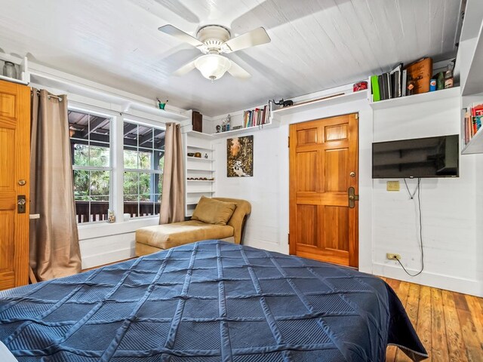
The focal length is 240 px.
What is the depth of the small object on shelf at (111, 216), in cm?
348.6
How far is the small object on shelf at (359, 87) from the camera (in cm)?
308.4
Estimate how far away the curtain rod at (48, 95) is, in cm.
285.5
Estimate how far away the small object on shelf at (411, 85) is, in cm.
272.3
